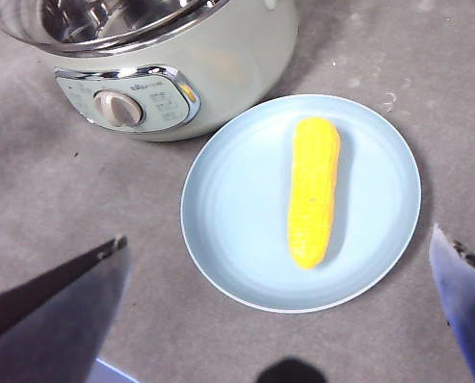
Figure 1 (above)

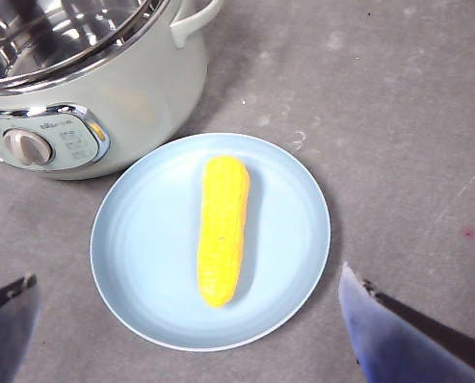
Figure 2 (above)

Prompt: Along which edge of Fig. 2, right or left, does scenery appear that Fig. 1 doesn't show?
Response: Right.

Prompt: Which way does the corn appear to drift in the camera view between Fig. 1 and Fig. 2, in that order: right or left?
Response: Left.

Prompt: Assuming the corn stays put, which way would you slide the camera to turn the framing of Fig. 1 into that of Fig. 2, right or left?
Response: Right.

